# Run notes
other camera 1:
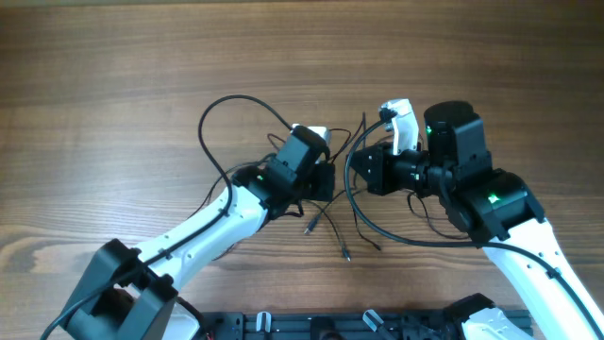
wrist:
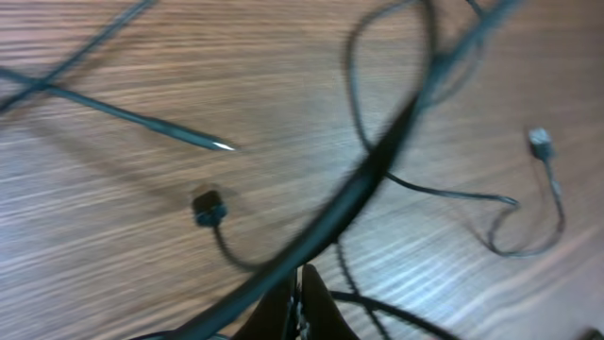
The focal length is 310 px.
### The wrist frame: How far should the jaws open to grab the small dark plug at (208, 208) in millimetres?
17

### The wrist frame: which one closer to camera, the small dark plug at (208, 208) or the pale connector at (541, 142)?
small dark plug

